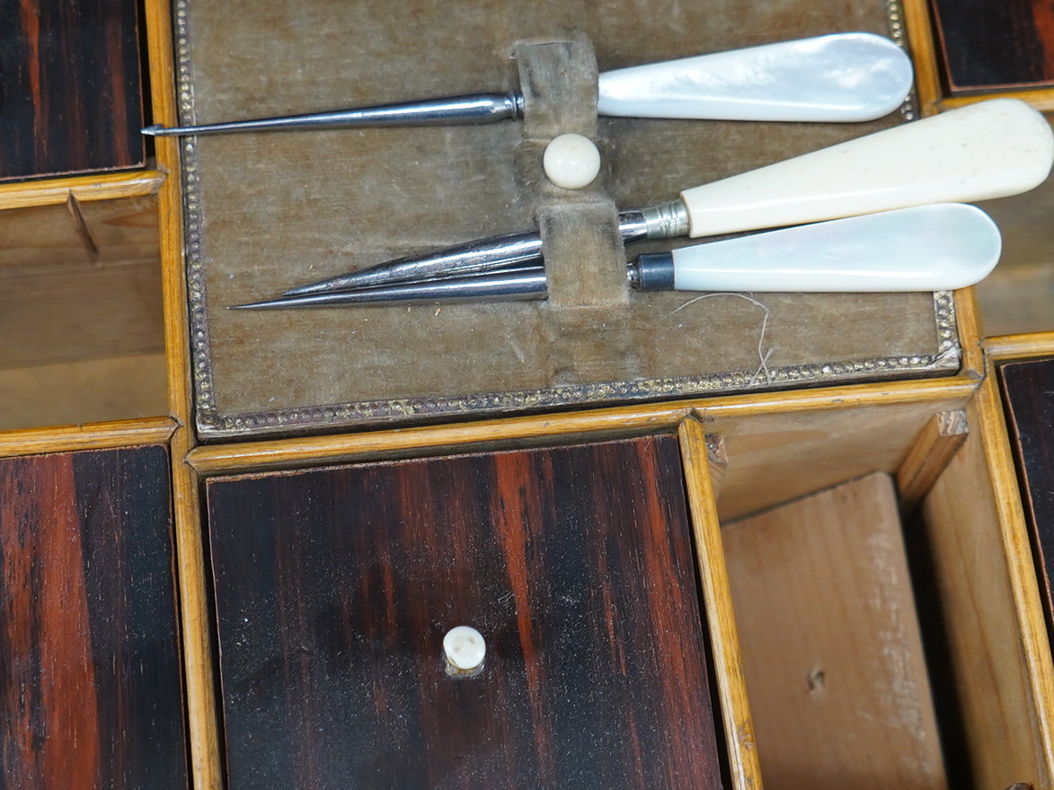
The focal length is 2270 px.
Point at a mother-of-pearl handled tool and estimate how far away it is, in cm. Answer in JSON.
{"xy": [799, 189], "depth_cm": 28.3}
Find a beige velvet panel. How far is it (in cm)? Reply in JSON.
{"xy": [472, 168], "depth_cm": 29.3}
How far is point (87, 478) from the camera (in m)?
0.279
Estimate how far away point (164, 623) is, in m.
0.275
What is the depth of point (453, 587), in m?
0.277
